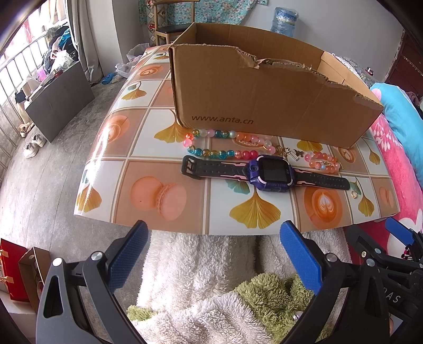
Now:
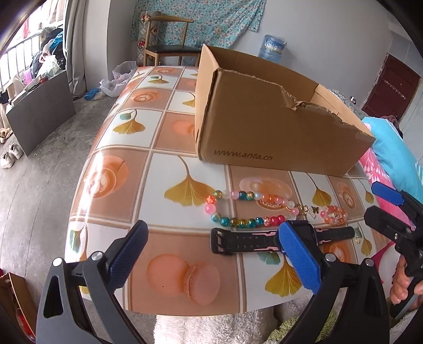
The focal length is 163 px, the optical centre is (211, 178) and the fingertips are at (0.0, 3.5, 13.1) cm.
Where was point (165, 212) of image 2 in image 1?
[152, 147]
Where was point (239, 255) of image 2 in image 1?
[207, 180]
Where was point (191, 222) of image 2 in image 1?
[171, 154]
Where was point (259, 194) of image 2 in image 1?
[234, 132]
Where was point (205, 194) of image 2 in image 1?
[186, 133]
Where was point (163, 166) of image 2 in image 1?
[156, 117]
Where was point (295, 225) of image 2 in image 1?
[265, 158]
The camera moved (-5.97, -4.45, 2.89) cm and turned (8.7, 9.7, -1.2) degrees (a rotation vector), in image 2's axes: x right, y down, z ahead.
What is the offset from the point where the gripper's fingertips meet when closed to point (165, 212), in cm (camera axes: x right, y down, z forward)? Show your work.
Match in image 1: (152, 147)
Lens distortion: small
Without the rotation = (152, 147) rotated by (-8.7, -9.7, 1.2) degrees = (120, 169)
Shift in x = 120 - 165 = -45 px
Pixels from centre = 120 - 211 = -91 px
Depth = (focal length * move right - pixels from centre * move ahead) / shift = (163 * (-5.97) - (-91) * 2.89) / (-45) = (-973.11 - (-262.99)) / (-45) = -710.12 / (-45) = 15.8 cm
Right of the camera ≈ -4.7 cm
Down from the camera ≈ 3.5 cm
From the fingertips = (right, down, depth) - fingertips = (-4.7, 3.5, 15.8) - (0.0, 3.5, 13.1) = (-4.7, 0.0, 2.7) cm
Between the fingers? no
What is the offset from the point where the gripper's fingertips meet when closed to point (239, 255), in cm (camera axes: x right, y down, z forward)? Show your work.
Match in image 1: (207, 180)
Lens distortion: small
Without the rotation = (207, 180) rotated by (-8.7, -9.7, 1.2) degrees = (178, 205)
Shift in x = 178 - 239 = -61 px
Pixels from centre = 178 - 211 = -33 px
Depth = (focal length * move right - pixels from centre * move ahead) / shift = (163 * (-5.97) - (-33) * 2.89) / (-61) = (-973.11 - (-95.37)) / (-61) = -877.74 / (-61) = 14.4 cm
Right of the camera ≈ 2.7 cm
Down from the camera ≈ 7.5 cm
From the fingertips = (right, down, depth) - fingertips = (2.7, 7.5, 14.4) - (0.0, 3.5, 13.1) = (2.7, 4.0, 1.3) cm
Between the fingers? no
